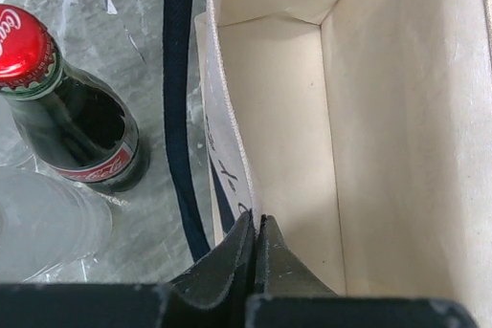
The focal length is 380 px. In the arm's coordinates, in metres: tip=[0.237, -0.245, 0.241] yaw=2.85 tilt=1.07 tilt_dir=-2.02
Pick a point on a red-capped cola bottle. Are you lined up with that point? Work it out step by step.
Red-capped cola bottle: at (71, 118)
Spot straight below the gripper: (205, 233)
Gap right in the image ≈ -0.081 m
Gap up in the image ≈ 0.047 m
Image right, in the arm's axes = (cos(yaw), sin(yaw)) = (cos(2.85), sin(2.85)) = (-0.958, 0.287)
Image up, in the arm's axes = (-sin(yaw), cos(yaw)) = (-0.287, -0.958)
Move = gap right × image right + gap up × image up = -0.081 × (-0.958, 0.287) + 0.047 × (-0.287, -0.958) = (0.064, -0.068) m
Target = tip + move = (0.237, -0.245) + (0.064, -0.068) = (0.301, -0.313) m
Length of the move = √(0.064² + (-0.068)²) = 0.093 m
Lined up (within 0.02 m)? 0.093 ≥ 0.02, so no
